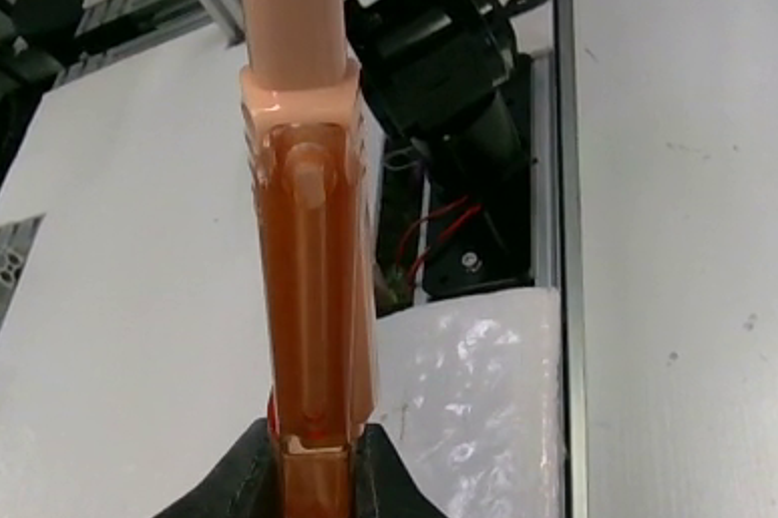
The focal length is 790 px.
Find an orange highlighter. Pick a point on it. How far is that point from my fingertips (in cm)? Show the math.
Where the fingertips would meet: pixel (318, 439), depth ~ 14.9 cm
Orange highlighter: pixel (302, 107), depth ~ 8.3 cm
Ahead = object depth - fingertip depth = 8.3 - 14.9 = -6.6 cm
Right of the fingertips ~ 0.1 cm
Down from the fingertips ~ -4.3 cm
Straight-line distance = sqrt(ahead**2 + right**2 + down**2) = sqrt((-6.6)**2 + 0.1**2 + (-4.3)**2) = 7.9 cm
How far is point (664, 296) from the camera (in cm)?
42.5
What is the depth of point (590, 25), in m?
0.562
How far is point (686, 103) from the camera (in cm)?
48.5
